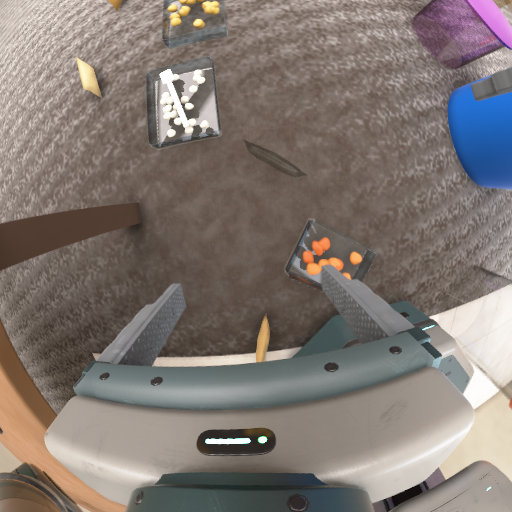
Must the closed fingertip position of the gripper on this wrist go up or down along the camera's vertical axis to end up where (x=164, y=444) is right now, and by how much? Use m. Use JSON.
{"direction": "down", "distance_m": 0.019}

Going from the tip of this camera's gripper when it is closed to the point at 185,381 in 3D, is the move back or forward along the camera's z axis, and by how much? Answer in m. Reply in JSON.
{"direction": "back", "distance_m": 0.140}

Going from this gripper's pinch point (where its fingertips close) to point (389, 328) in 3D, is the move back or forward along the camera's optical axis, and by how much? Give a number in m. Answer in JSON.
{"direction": "back", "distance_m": 0.113}

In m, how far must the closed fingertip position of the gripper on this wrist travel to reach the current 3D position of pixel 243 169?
0.358

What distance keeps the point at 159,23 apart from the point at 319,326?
97.8 centimetres

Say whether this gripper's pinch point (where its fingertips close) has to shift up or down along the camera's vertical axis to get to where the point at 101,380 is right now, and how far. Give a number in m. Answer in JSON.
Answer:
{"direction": "down", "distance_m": 0.018}

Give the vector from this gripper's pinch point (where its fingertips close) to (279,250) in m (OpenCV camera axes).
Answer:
(0.059, -0.041, 0.329)

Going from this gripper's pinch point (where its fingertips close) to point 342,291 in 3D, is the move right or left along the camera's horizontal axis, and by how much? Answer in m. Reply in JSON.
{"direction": "right", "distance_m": 0.063}

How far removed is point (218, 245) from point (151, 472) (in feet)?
1.666

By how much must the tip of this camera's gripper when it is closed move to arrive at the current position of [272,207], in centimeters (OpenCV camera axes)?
(4.1, -13.7, 30.4)

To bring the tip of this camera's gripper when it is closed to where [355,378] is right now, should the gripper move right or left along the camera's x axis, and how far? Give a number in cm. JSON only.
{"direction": "right", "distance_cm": 3.3}

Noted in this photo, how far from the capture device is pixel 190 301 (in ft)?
1.857

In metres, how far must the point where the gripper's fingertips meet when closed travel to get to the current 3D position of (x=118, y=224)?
0.351

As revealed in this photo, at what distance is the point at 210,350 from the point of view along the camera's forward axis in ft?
1.987

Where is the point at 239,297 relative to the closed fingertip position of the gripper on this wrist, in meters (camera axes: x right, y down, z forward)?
(-0.037, 0.075, 0.358)

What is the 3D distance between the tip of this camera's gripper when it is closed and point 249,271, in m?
0.341

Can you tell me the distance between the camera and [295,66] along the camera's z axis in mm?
420

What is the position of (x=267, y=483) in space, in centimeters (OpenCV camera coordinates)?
(0.2, 4.3, 2.8)

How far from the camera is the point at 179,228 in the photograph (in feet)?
1.702

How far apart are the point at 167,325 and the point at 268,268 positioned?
1.311 ft
